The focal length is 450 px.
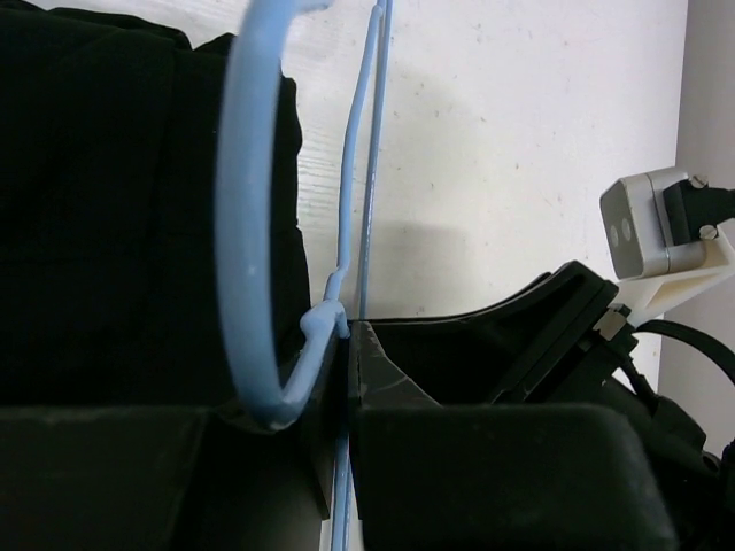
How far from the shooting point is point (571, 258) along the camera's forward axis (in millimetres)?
378

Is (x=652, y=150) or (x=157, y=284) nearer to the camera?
(x=157, y=284)

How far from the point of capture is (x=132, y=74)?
0.14 meters

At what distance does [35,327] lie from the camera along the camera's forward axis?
14.1cm

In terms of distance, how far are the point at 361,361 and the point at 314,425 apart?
0.03 meters

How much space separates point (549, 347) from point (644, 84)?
0.41 meters

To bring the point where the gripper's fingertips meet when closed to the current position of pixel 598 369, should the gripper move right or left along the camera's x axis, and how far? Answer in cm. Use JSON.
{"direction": "right", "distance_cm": 8.3}

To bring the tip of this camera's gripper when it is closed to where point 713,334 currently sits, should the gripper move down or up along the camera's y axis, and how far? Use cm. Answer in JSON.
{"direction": "down", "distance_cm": 4.4}

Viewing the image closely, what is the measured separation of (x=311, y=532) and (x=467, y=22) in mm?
303

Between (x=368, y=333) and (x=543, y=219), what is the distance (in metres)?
0.27

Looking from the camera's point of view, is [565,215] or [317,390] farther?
[565,215]

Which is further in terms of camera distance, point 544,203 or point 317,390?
point 544,203

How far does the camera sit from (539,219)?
34.7cm

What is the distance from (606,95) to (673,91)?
0.482ft

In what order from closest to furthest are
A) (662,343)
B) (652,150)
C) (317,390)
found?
1. (317,390)
2. (652,150)
3. (662,343)

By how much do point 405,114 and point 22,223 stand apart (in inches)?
7.73

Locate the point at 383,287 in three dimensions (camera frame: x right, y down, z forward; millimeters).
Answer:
(7, 3, 262)

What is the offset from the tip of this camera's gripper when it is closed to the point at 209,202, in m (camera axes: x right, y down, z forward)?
(-0.052, -0.045, 0.011)

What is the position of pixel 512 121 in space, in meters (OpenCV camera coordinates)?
(0.102, -0.115, 0.319)

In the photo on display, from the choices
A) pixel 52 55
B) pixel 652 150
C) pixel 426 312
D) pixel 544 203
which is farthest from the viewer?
pixel 652 150

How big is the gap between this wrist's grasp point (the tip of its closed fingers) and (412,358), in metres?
0.03

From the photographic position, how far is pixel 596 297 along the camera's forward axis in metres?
0.15

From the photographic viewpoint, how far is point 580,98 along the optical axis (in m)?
0.37

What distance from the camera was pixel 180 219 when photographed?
15.5cm

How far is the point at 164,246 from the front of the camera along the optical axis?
155mm

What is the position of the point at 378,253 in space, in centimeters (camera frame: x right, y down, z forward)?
(0.5, -1.7, 25.8)

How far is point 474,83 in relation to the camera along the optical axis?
0.961 ft
